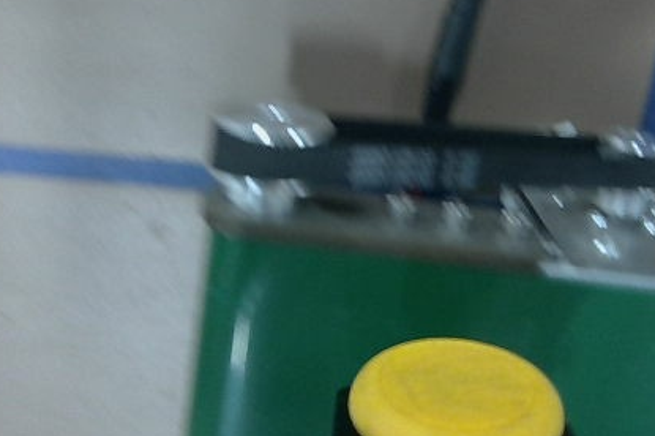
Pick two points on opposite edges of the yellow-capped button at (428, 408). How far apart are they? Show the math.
Physical span ≈ 3.9 cm
Endpoints: (349, 408), (562, 408)
Apparent span = 562 − 349 = 213 px
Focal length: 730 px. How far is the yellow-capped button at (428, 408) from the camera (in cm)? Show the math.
Distance from the camera = focal length × physical span / apparent span = 730 × 3.9 / 213 = 13.4 cm
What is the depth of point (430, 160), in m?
0.18
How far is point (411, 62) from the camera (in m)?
0.23
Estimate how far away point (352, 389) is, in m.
0.14
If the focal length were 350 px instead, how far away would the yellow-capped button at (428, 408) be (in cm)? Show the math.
Distance from the camera = focal length × physical span / apparent span = 350 × 3.9 / 213 = 6.4 cm
